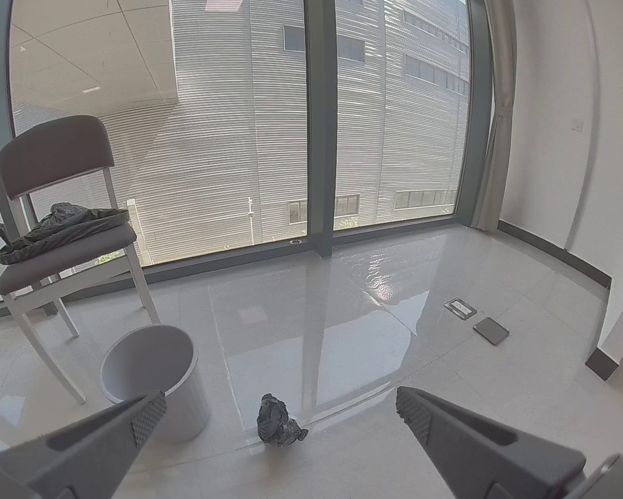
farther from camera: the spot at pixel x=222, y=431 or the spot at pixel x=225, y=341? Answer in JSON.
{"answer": "spot at pixel x=225, y=341"}
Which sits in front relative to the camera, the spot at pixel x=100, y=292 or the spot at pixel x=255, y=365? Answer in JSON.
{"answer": "spot at pixel x=255, y=365"}
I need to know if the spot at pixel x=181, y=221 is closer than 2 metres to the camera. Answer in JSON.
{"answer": true}
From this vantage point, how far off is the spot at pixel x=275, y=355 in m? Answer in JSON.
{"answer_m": 0.736}
